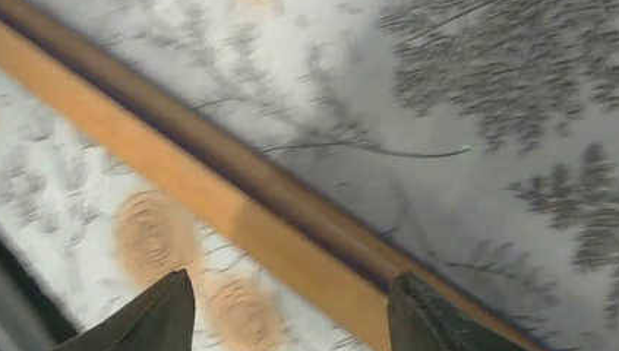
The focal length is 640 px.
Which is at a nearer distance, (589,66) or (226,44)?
(589,66)

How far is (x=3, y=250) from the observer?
0.26m

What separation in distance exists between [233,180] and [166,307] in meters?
0.07

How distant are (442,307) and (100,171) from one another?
0.15 m

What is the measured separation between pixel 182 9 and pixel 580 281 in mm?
136

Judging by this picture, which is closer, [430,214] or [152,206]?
[430,214]

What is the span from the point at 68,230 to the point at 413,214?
0.14 metres

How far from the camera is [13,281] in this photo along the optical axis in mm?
258

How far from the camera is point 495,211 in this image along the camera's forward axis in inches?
6.20

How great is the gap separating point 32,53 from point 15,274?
103 mm

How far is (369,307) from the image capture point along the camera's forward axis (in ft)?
0.51

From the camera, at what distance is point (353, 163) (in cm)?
17.4

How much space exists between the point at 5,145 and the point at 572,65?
20.5cm

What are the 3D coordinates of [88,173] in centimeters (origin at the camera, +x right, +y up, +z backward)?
(-7.9, 0.1, -22.5)

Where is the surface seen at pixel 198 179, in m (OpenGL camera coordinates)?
(-0.031, -0.001, -0.176)

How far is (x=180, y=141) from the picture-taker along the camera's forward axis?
18.6 centimetres

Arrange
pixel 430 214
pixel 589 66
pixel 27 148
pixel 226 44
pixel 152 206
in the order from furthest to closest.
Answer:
1. pixel 27 148
2. pixel 152 206
3. pixel 226 44
4. pixel 430 214
5. pixel 589 66

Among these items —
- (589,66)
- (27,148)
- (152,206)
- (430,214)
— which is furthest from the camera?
(27,148)

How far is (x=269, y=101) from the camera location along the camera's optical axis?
18.5cm

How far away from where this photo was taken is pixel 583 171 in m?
0.15

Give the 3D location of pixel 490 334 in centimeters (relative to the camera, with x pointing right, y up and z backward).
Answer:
(2.9, -2.6, -10.2)

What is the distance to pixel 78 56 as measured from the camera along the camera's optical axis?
20.9cm

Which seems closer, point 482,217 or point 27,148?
point 482,217
